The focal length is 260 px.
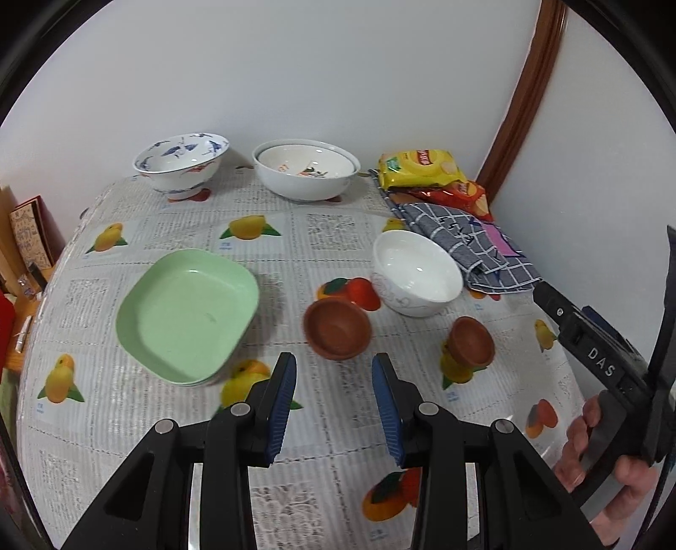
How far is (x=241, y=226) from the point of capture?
35.3cm

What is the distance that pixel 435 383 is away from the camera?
0.888ft

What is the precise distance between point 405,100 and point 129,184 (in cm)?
62.7

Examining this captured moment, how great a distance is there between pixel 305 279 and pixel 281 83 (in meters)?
0.397

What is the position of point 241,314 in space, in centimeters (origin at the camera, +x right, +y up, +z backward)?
(-9.4, -2.0, -25.5)

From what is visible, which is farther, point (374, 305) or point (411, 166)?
point (411, 166)

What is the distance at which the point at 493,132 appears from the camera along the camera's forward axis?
1.696 ft

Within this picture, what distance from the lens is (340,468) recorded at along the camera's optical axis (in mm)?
198

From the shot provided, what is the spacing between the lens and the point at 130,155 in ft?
1.235

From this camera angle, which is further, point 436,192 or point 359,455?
point 436,192

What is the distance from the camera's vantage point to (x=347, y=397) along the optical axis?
244 millimetres

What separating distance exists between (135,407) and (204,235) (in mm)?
249

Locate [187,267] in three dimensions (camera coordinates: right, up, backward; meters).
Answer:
(-0.170, 0.031, -0.268)

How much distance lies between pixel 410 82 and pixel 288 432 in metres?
0.651

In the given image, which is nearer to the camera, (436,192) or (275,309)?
(275,309)

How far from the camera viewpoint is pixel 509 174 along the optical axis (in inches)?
22.09

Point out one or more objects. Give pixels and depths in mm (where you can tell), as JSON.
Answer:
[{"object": "pale green square plate", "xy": [188, 315], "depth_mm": 245}, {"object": "large white bowl", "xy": [306, 169], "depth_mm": 491}, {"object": "smaller brown bowl", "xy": [471, 343], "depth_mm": 301}, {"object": "folded checked cloth", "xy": [469, 246]}, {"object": "blue-patterned bowl", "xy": [182, 163], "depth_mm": 409}, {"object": "plain white bowl", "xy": [416, 273], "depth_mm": 350}]

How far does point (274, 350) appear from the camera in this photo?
26.0cm
